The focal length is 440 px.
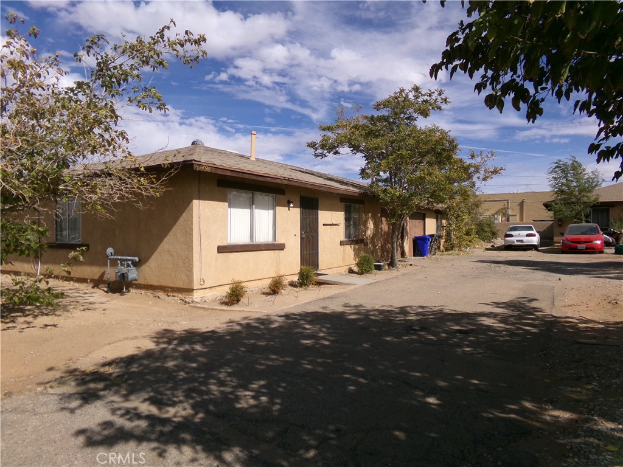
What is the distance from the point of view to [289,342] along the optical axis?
20.8ft

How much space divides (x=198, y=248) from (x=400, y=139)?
26.7 ft

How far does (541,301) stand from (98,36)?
9.88 meters

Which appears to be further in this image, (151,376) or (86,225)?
(86,225)

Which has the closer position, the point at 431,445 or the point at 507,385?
the point at 431,445

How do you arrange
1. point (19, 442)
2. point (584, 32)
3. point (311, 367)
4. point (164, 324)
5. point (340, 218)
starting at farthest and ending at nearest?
point (340, 218)
point (164, 324)
point (311, 367)
point (19, 442)
point (584, 32)

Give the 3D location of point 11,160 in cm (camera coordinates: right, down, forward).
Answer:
(-446, -109, 653)

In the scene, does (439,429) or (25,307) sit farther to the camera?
(25,307)

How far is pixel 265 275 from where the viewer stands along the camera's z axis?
10.9 m

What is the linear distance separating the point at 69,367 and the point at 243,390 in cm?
245

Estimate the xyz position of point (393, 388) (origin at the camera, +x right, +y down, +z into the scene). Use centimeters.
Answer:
(84, 160, 452)

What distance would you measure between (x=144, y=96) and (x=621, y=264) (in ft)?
56.4

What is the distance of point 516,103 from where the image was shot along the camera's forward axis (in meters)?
4.47

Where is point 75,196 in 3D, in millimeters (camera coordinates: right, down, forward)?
(-3819, -606, 7125)

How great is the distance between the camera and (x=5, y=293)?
7.04m

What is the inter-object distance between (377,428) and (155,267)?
7.14 meters

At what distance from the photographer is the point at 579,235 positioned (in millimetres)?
21859

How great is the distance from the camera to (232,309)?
8.61 meters

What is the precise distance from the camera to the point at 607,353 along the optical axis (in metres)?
5.47

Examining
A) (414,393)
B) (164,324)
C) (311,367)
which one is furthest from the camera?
(164,324)

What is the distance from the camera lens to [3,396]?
15.0 feet

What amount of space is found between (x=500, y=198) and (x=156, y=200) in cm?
5291

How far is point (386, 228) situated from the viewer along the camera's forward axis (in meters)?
17.8
